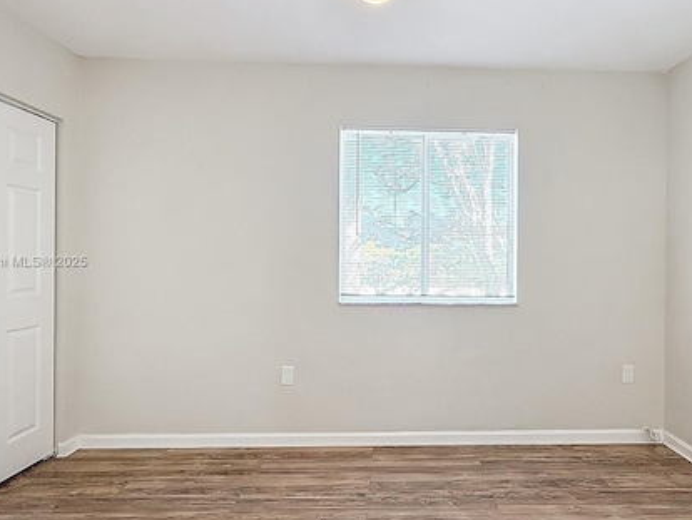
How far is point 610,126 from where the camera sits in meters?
3.54

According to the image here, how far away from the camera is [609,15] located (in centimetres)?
273

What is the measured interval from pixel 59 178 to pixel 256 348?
5.30 ft

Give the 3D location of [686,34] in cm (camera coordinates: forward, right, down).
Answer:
(290, 193, -128)

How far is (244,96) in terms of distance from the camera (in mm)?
3718

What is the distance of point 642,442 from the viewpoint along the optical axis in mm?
3503

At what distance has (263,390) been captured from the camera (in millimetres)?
3718

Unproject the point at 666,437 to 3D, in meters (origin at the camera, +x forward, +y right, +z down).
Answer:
(3.45, 2.16, 1.20)

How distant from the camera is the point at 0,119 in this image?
123 inches

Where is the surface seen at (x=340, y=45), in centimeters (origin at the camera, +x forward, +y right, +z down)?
(331, -2, -129)

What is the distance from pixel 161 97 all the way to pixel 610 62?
295 cm

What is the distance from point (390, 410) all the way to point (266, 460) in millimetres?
845

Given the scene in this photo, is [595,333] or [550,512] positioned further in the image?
[595,333]

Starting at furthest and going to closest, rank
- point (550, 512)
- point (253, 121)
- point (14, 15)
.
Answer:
1. point (253, 121)
2. point (14, 15)
3. point (550, 512)

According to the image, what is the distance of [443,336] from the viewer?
364 cm

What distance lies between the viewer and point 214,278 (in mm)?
3739

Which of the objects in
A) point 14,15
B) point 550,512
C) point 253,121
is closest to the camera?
point 550,512

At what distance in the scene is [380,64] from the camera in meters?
3.61

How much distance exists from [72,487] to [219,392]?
3.08ft

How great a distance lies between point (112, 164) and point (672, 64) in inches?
147

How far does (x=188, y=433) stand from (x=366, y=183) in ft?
6.71

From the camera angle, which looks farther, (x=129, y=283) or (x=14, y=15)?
(x=129, y=283)

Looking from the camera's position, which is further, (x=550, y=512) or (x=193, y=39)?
(x=193, y=39)
